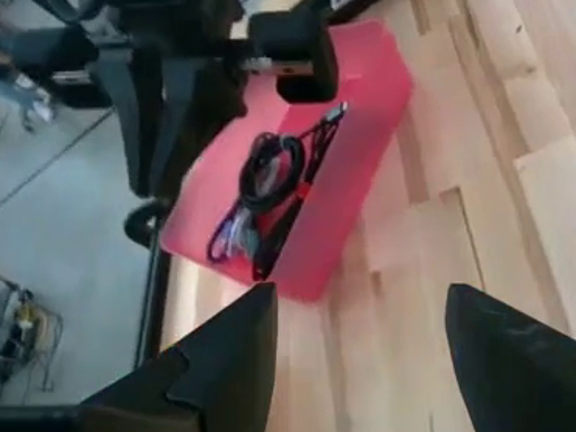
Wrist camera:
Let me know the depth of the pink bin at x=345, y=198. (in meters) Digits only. 0.440
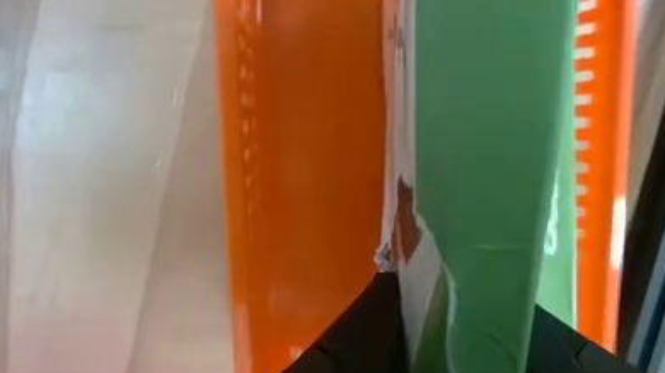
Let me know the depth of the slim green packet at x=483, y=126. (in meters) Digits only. 0.058
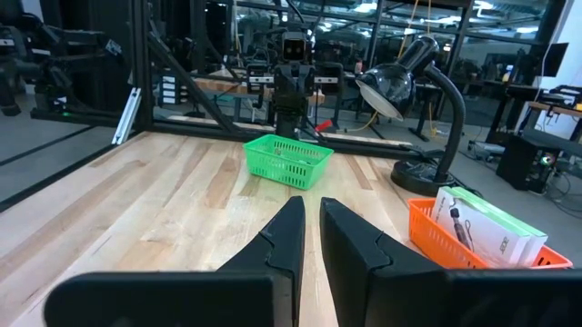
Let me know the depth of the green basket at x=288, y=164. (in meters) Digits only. 0.524
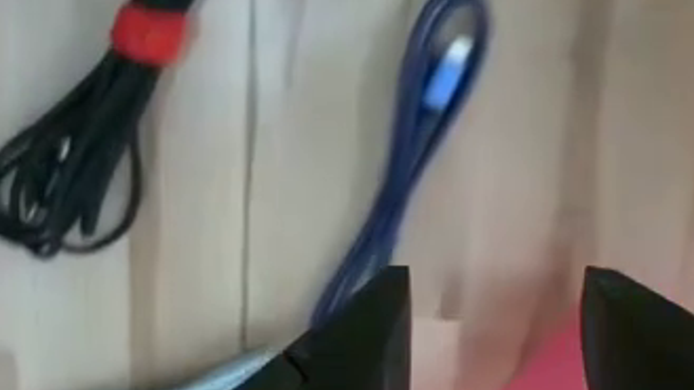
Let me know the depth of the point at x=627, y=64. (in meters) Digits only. 0.243
